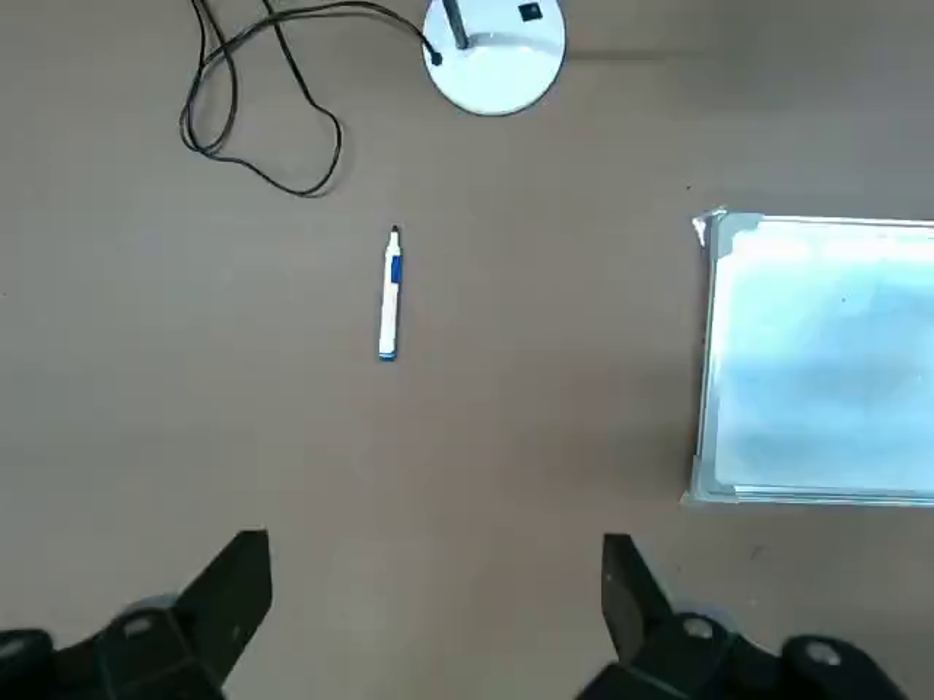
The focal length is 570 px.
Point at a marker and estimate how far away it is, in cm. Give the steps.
Position in the image: (394, 254)
Endpoints: (386, 360), (394, 227)
Apparent size = sqrt((394 - 386)^2 + (360 - 227)^2) = 133 px
Actual size ≈ 13.6 cm
Depth = focal length * actual size / apparent size = 570 * 13.6 / 133 = 58.3 cm
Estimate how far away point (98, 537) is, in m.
0.609
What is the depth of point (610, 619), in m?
0.128
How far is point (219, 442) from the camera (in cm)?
59.8
